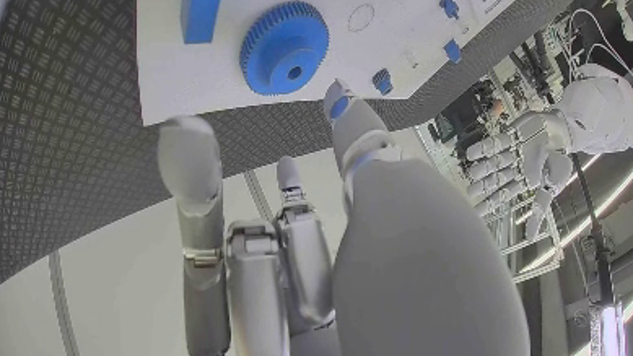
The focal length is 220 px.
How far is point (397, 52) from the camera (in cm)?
22.6
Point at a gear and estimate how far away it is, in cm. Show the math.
Pixel: (283, 49)
Edge pixels: (249, 84), (318, 15)
Span in pixels = sqrt((318 - 249)^2 + (84 - 15)^2) = 98 px
True span: about 5.4 cm
Distance from the camera = focal length * true span / span in pixels = 220 * 5.4 / 98 = 12.1 cm
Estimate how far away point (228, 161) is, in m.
0.230
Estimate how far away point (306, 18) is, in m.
0.111
